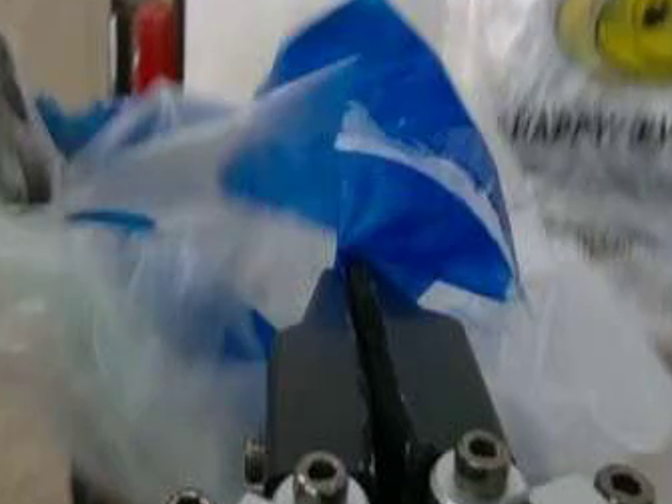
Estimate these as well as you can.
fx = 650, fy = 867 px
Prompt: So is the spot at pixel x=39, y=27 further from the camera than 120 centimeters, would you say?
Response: yes

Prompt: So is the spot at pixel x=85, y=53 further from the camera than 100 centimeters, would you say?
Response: yes

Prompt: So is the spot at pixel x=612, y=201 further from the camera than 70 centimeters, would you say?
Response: no

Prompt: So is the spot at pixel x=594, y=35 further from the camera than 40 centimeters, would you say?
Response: yes

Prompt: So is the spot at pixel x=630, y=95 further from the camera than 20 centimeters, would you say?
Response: yes

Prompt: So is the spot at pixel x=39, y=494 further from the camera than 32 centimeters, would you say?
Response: yes

